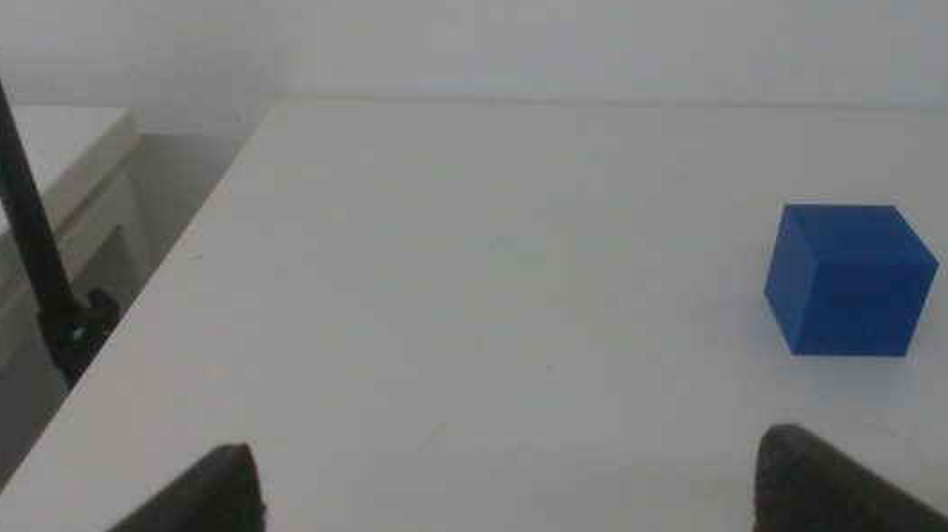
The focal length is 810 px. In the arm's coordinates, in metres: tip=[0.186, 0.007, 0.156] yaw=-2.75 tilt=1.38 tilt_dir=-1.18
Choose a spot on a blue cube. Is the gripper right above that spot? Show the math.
Blue cube: at (850, 282)
Where the gripper would land: below the image
Gap right in the image: about 0.145 m
Gap up in the image: about 0.197 m
Image right, in the arm's axes = (cos(yaw), sin(yaw)) = (cos(-2.75), sin(-2.75)) = (-0.924, -0.382)
Image up, in the arm's axes = (-sin(yaw), cos(yaw)) = (0.382, -0.924)
Move = gap right * image right + gap up * image up = 0.145 * (-0.924, -0.382) + 0.197 * (0.382, -0.924) = (-0.059, -0.237) m
Goal = tip + move = (0.186, 0.007) + (-0.059, -0.237) = (0.127, -0.230) m
Length of the move = sqrt((-0.059)^2 + (-0.237)^2) = 0.244 m
Lined up (within 0.02 m)? 0.244 >= 0.02, so no
